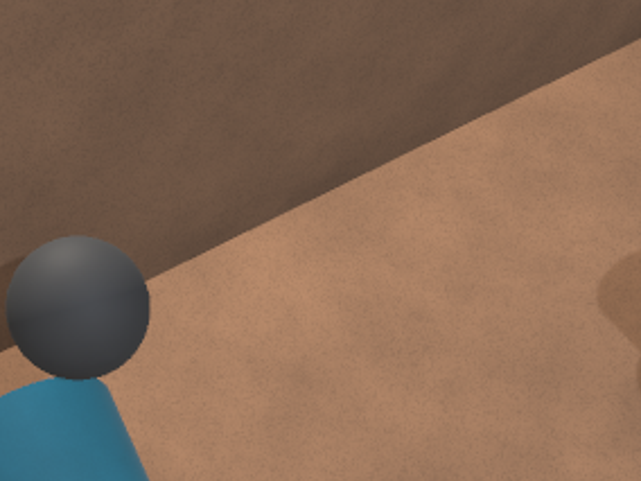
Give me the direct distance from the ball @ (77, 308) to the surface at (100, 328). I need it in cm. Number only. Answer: 1
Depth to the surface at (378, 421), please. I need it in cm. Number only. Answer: 44
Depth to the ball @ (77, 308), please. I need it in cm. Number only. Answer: 31
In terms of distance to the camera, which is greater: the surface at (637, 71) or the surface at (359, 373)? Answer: surface at (637, 71)
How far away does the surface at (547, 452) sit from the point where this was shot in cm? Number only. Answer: 44
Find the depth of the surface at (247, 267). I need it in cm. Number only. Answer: 48
